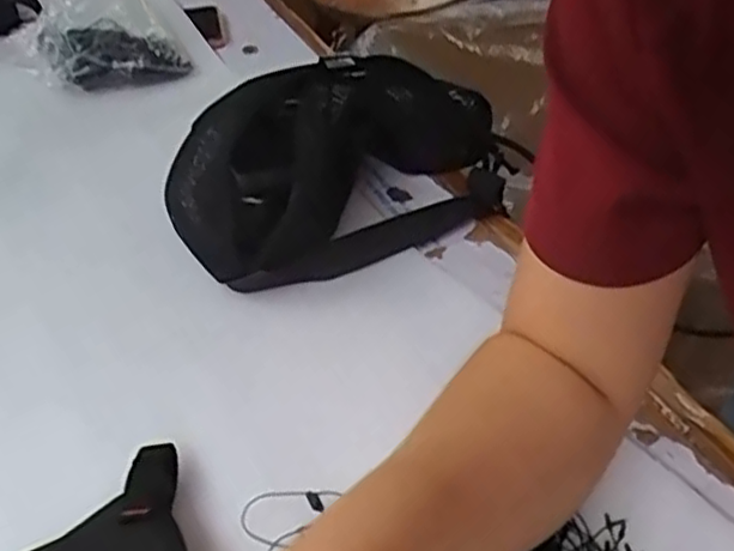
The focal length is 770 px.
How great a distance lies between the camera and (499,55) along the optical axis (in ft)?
3.986

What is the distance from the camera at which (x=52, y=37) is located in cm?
71.2

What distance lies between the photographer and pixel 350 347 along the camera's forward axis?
1.648 ft

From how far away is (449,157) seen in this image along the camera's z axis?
0.600m

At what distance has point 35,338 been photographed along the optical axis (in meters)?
0.874

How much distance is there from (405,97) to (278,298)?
19.0 centimetres

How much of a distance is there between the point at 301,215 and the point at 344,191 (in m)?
0.077

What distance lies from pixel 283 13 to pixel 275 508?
60.8cm

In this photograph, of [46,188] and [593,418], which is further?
[46,188]

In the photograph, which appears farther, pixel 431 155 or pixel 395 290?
pixel 431 155

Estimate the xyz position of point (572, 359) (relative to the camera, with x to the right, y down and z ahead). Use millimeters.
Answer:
(93, 38, 346)

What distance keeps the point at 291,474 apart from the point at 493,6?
0.968 meters

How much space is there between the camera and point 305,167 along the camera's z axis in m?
0.474

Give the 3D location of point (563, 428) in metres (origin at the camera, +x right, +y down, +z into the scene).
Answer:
(0.081, 0.063, 0.317)

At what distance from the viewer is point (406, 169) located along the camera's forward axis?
1.932 feet

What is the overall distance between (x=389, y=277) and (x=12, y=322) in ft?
1.701

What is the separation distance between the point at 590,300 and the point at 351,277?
19.7 cm

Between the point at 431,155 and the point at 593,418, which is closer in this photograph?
the point at 593,418

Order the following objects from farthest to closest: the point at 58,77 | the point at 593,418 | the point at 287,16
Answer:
the point at 287,16, the point at 58,77, the point at 593,418

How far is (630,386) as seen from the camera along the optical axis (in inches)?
13.61

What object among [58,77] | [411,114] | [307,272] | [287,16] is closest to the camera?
[307,272]

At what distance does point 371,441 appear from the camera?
49.7cm

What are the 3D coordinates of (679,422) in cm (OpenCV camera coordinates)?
(17.0, 8.0, 41.9)
